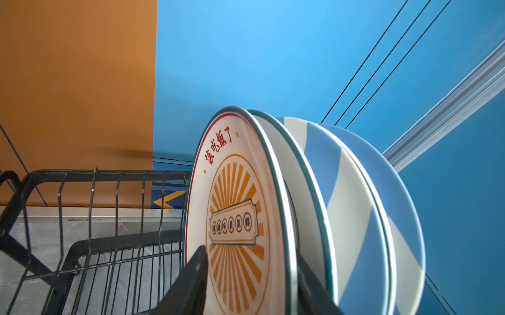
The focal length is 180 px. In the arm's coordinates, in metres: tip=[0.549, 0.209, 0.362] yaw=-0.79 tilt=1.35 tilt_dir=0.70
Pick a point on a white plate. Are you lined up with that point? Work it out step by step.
White plate: at (316, 247)
Spot straight below the gripper: (244, 253)
Gap right in the picture: about 0.024 m
Gap up in the picture: about -0.006 m, ignoring height (the point only appears above the landing spot because of the viewpoint)
Picture right, in the arm's axes = (cos(yaw), sin(yaw)) = (cos(-0.79), sin(-0.79)) = (0.704, -0.710)
Picture up, in the arm's axes = (-sin(yaw), cos(yaw)) = (0.710, 0.704)
Move = gap right * picture right + gap up * picture up = 0.024 * (0.704, -0.710) + (-0.006) * (0.710, 0.704) = (0.013, -0.021) m
New position = tip + move = (0.549, 0.209) + (0.013, -0.021) = (0.562, 0.188) m
Length of the move = sqrt(0.013^2 + (-0.021)^2) = 0.025 m
Lined up (within 0.02 m)? 0.025 >= 0.02, so no
